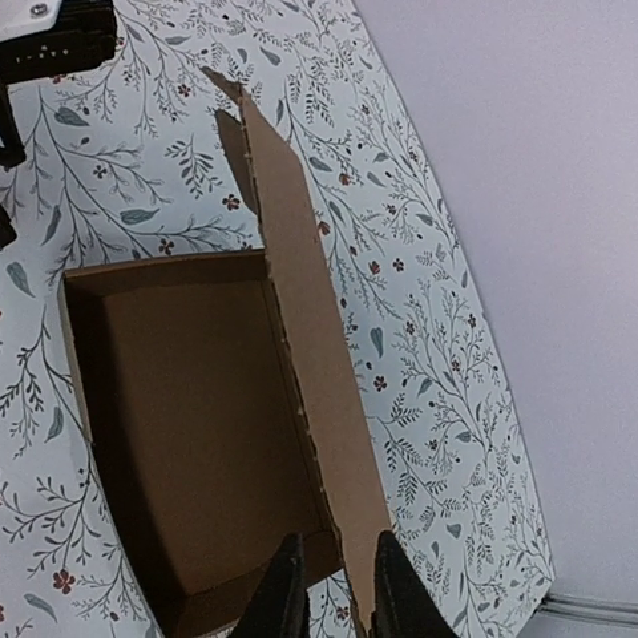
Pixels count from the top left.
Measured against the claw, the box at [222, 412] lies left.
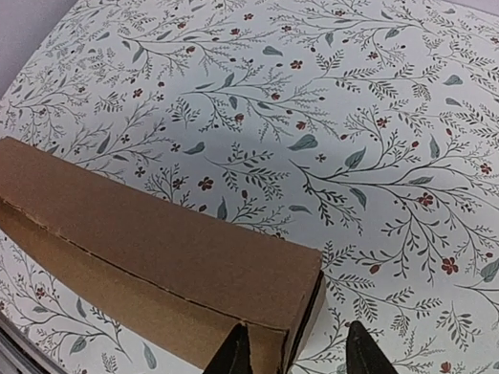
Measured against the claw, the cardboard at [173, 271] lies left.
